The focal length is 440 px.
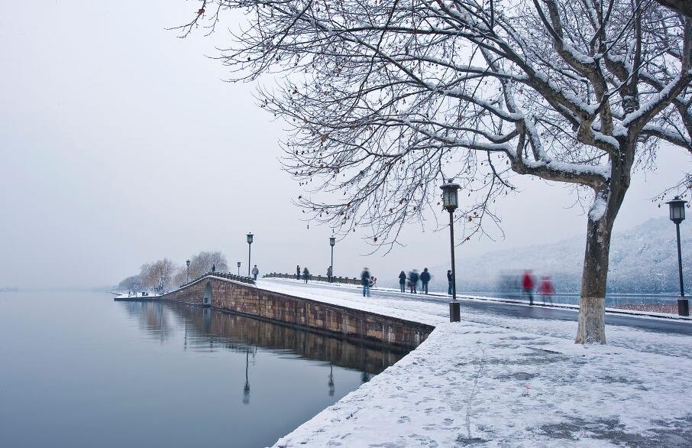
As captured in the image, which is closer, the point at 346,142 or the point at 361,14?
the point at 361,14

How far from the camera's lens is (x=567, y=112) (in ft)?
29.5

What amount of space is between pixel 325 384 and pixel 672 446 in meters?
11.1

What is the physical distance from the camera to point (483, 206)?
11609mm

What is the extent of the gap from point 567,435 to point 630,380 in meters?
2.71

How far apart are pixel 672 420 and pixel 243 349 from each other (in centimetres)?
1938

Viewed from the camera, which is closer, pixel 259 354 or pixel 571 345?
pixel 571 345

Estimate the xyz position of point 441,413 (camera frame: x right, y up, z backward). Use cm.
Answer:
(97, -191, -449)

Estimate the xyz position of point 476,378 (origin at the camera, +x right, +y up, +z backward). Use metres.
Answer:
(1.76, -2.08, -6.00)

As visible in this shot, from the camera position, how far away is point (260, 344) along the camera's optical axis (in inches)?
893

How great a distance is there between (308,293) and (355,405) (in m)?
21.6

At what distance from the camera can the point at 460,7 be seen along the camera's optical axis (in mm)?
8742

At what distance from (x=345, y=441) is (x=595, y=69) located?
789 centimetres

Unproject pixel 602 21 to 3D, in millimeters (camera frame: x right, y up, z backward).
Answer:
(4469, 3536, -7734)

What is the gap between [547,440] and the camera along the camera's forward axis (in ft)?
12.1

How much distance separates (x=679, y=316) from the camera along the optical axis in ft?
49.5

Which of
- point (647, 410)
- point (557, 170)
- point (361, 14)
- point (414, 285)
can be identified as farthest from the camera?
point (414, 285)

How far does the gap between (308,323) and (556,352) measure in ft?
59.3

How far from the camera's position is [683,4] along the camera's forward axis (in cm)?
445

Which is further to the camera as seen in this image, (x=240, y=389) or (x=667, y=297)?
(x=667, y=297)

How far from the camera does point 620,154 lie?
27.6 ft

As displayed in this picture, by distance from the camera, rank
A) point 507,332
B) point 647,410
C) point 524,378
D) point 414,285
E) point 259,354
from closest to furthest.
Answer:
point 647,410 < point 524,378 < point 507,332 < point 259,354 < point 414,285

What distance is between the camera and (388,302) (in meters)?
21.0
